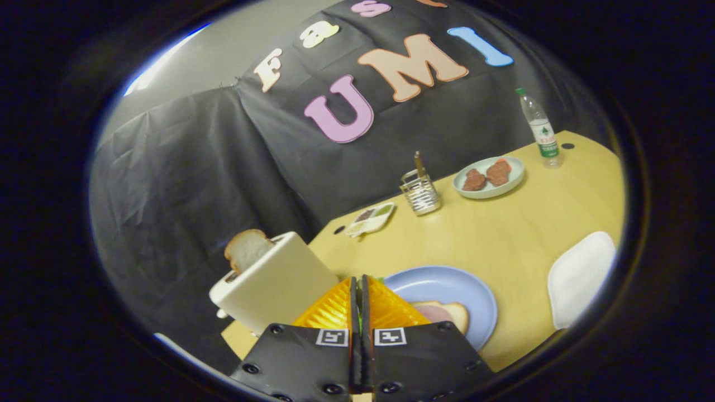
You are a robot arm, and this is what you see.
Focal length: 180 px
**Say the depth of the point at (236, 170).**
Maybe 73.3 centimetres.

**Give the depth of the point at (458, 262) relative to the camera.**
Maybe 25.2 centimetres.

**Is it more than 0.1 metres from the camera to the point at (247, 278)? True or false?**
true

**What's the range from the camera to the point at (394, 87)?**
The camera is 57.8 centimetres from the point at (394, 87).

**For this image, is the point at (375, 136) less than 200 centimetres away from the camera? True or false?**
true

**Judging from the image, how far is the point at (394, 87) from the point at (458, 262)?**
Just about 73.1 centimetres.

